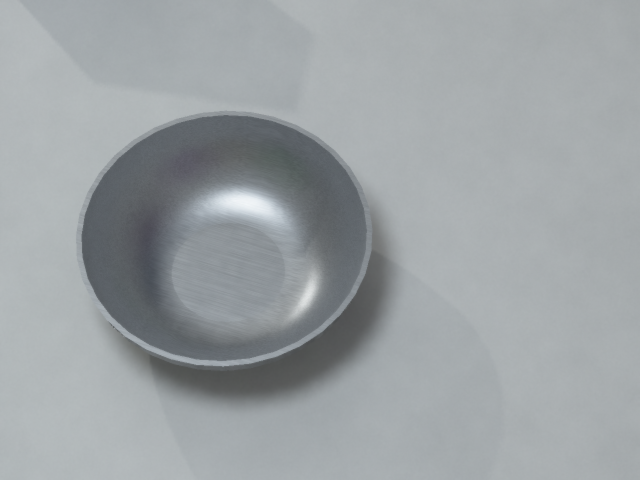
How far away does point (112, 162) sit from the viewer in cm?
91.1

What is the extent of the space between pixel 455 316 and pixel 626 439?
0.378ft

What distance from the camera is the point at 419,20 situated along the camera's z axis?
101.9 cm

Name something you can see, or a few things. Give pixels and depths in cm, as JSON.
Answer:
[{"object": "bowl", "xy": [224, 240], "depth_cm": 93.5}]

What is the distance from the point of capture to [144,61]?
3.294 ft

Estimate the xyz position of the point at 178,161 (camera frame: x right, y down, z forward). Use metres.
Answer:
(-0.081, -0.045, 0.938)

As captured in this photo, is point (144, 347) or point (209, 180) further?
point (209, 180)

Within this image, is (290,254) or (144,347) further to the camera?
(290,254)

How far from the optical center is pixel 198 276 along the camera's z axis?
0.92 metres

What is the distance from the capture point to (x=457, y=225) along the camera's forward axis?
944 millimetres

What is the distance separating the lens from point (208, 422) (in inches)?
34.75

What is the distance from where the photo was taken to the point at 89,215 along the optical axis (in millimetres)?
899

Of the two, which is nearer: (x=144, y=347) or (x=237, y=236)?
(x=144, y=347)

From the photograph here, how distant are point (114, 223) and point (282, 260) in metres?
0.10

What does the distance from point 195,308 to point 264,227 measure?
2.53 inches

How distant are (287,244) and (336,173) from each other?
5.1 centimetres

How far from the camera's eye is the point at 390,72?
99.9 centimetres

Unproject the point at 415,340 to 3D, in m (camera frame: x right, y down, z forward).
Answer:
(0.053, 0.055, 0.907)
